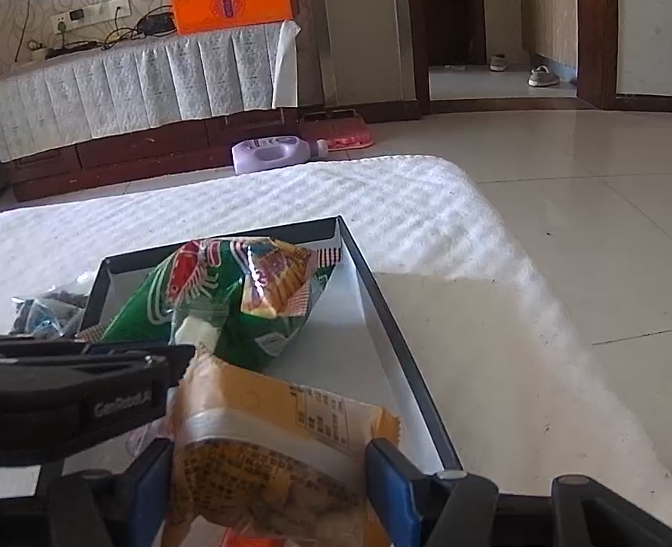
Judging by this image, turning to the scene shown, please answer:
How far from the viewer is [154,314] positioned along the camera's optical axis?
0.900ft

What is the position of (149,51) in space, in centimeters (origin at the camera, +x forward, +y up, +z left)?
(172.4, 76.5, 61.2)

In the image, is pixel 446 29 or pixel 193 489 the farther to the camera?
pixel 446 29

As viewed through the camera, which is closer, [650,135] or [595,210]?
[595,210]

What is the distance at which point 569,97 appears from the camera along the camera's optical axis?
261.5 cm

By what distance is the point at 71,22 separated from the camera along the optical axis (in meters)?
1.998

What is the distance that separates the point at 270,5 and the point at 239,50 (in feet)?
0.618

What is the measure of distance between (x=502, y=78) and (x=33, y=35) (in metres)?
2.444

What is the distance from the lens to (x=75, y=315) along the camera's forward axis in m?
0.332

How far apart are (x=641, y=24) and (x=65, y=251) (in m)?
2.742

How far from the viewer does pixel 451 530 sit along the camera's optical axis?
0.241 ft

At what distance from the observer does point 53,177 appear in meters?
1.940

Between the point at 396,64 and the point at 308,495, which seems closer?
the point at 308,495

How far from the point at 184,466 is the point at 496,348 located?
240 mm

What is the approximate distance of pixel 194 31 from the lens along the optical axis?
1.770 m

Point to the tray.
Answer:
(380,333)

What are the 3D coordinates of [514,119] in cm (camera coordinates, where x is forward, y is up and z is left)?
(230.9, 67.5, -79.3)

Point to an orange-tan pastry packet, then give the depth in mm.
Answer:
[275,468], 115 mm

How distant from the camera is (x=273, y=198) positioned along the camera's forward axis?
0.537 m
